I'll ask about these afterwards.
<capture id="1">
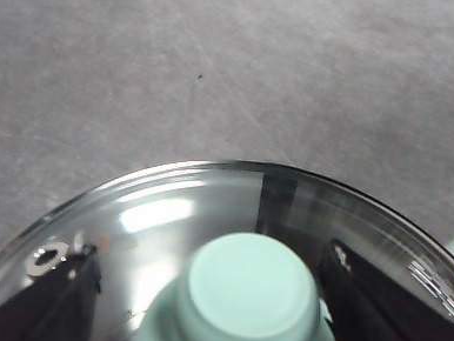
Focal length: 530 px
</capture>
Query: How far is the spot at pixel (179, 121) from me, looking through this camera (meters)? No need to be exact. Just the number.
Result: 0.44
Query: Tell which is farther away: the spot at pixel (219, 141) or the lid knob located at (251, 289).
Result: spot at pixel (219, 141)
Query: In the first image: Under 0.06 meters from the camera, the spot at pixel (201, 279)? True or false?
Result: false
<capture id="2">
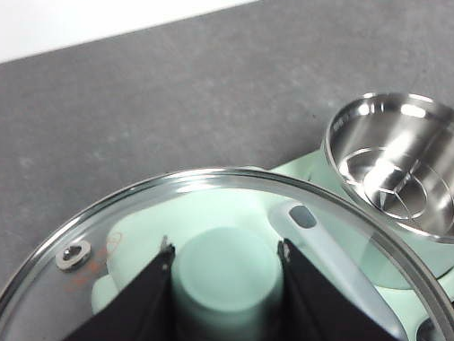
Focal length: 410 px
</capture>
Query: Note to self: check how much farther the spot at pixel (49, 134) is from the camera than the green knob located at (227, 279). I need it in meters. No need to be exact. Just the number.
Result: 0.41
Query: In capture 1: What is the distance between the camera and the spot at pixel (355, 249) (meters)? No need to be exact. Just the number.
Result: 0.19
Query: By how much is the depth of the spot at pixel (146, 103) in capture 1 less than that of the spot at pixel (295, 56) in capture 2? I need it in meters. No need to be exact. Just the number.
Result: 0.19
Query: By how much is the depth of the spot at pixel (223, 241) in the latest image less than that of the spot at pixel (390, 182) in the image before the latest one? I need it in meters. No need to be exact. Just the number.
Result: 0.29
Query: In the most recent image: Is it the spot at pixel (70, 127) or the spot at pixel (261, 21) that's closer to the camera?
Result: spot at pixel (70, 127)
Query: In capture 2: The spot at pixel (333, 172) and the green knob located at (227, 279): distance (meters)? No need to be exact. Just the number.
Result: 0.25
